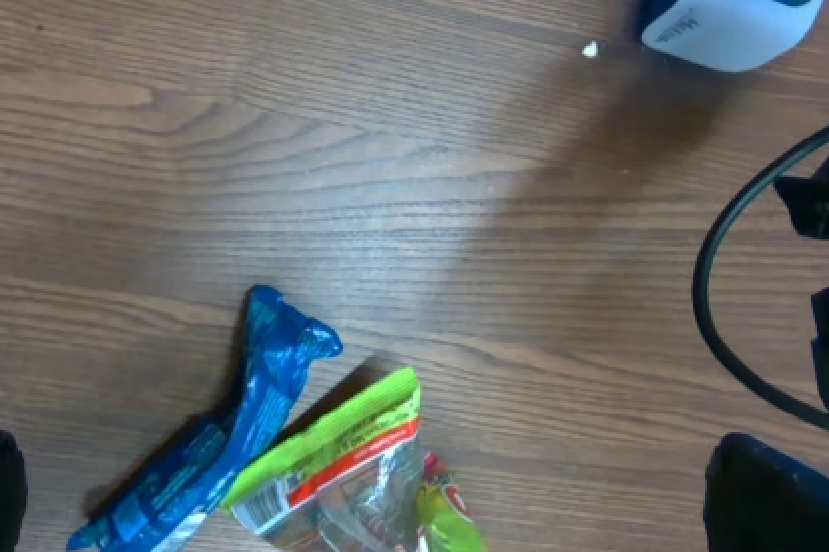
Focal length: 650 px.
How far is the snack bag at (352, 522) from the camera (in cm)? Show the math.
True size ~ 10.6 cm
Edges: (285, 550), (453, 481)
Size in the image = sqrt((453 - 285)**2 + (550 - 481)**2) = 182 px
Distance from the camera = focal length * true size / size in the image = 650 * 10.6 / 182 = 37.9 cm
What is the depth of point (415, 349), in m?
0.410
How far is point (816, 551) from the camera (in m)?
0.068
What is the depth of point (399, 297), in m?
0.409
